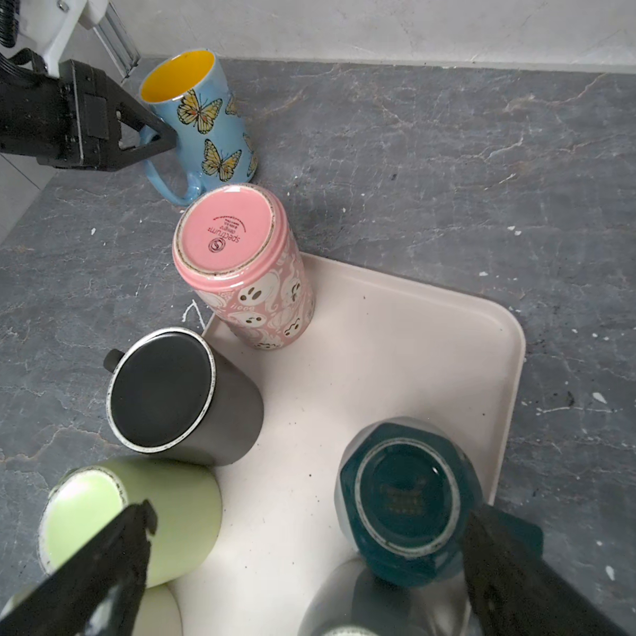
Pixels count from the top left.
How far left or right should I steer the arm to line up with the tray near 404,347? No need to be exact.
Lining my fingers up with the tray near 404,347 takes a sideways move of 0.09 m to the right.
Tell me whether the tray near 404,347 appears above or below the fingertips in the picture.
The tray near 404,347 appears above the fingertips in the picture.
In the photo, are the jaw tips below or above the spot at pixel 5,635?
In the photo, the jaw tips are above the spot at pixel 5,635.
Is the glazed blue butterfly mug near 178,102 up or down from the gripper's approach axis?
In gripper coordinates, pointing straight at the glazed blue butterfly mug near 178,102 requires the gripper to move up.
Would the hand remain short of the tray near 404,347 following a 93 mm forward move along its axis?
yes
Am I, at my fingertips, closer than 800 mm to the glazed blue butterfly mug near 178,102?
yes
